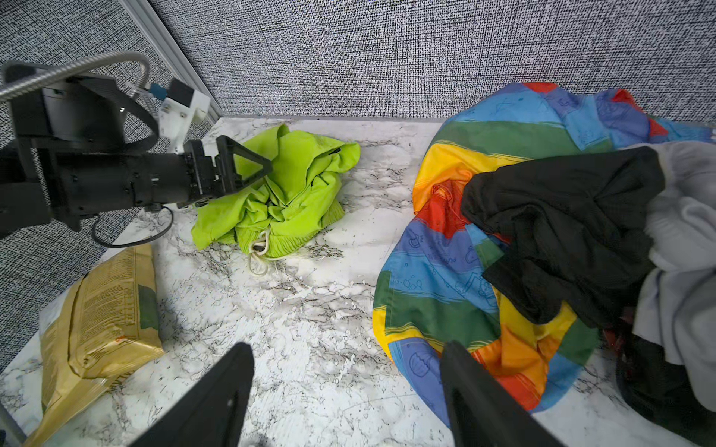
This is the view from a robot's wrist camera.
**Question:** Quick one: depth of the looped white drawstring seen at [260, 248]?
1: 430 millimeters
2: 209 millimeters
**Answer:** 1

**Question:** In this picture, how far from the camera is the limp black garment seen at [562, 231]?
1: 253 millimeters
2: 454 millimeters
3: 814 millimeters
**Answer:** 1

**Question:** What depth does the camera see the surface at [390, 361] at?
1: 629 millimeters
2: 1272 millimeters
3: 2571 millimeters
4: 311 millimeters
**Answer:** 4

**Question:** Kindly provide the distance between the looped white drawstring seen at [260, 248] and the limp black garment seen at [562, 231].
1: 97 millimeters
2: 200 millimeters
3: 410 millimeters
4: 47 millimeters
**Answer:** 3

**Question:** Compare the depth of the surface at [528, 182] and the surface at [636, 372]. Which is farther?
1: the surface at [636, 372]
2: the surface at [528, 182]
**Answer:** 2

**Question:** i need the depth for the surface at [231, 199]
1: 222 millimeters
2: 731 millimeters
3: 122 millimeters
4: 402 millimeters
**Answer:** 4

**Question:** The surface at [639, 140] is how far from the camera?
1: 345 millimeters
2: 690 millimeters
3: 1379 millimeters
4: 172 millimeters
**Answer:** 1

